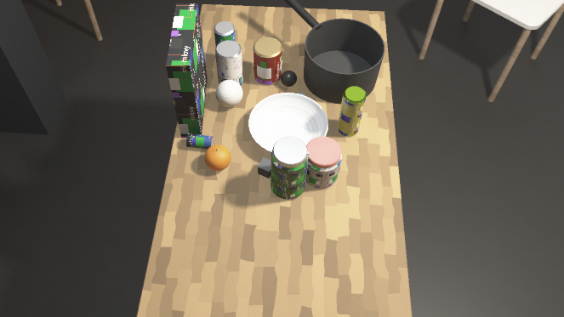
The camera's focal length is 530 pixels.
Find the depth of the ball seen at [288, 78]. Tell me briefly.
Looks like 4.5 feet.
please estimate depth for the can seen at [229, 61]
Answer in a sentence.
The camera is 4.3 feet from the can seen at [229, 61].
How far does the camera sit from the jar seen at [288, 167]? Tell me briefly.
Somewhere near 3.7 feet.
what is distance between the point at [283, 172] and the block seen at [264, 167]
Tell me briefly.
About 0.4 feet apart.
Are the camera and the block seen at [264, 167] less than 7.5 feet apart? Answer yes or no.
Yes.
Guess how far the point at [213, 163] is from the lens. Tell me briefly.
Roughly 4.0 feet from the viewpoint.
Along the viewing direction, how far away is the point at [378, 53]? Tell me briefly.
Roughly 4.6 feet from the viewpoint.
